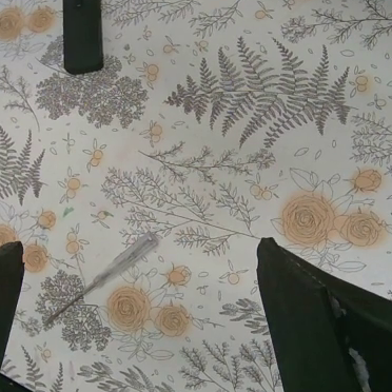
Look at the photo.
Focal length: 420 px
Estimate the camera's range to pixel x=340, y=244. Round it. 14 inches
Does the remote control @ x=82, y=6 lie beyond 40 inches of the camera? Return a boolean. False
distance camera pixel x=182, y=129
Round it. 15 inches
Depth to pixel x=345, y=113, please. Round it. 14 inches
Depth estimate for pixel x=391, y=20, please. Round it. 14 inches
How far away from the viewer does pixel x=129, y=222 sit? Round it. 15 inches
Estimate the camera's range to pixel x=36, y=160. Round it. 16 inches
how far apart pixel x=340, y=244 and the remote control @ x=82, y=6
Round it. 13 inches
